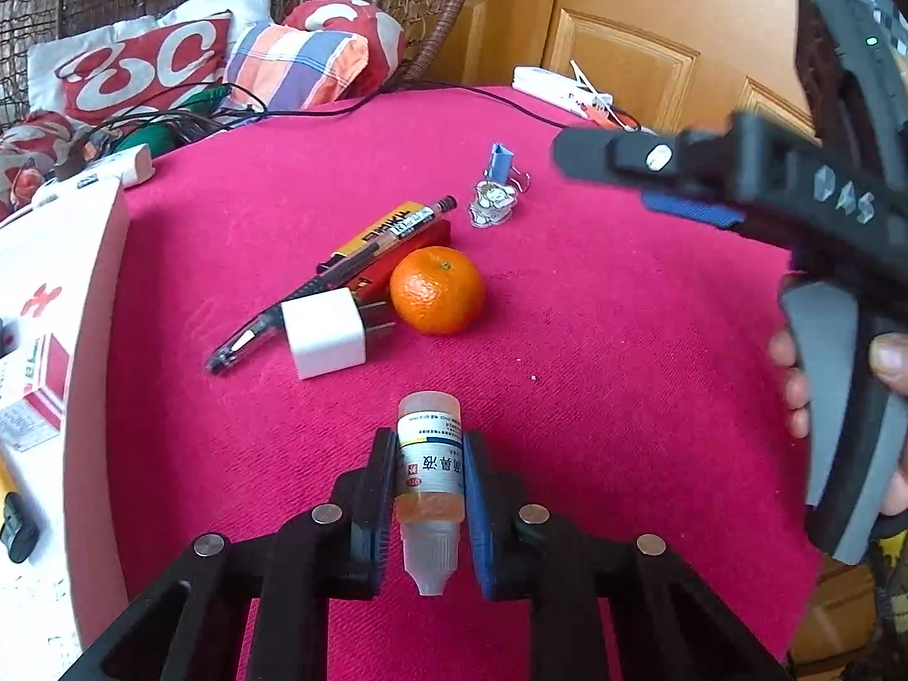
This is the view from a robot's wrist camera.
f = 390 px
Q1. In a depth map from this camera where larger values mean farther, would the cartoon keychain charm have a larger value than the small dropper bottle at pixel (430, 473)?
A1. yes

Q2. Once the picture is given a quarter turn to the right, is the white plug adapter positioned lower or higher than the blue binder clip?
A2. higher

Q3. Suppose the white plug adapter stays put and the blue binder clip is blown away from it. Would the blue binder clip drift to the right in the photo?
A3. yes

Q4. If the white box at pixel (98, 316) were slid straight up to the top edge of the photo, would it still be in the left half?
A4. yes

